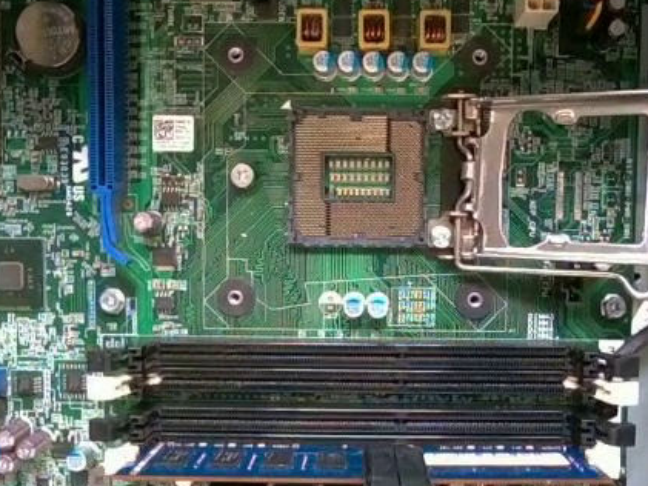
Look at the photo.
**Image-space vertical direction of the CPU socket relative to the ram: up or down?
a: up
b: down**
a

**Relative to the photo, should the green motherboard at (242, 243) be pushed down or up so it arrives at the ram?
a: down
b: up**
a

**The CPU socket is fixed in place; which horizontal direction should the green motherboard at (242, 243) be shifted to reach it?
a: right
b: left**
a

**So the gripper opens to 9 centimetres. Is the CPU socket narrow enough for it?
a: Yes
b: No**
a

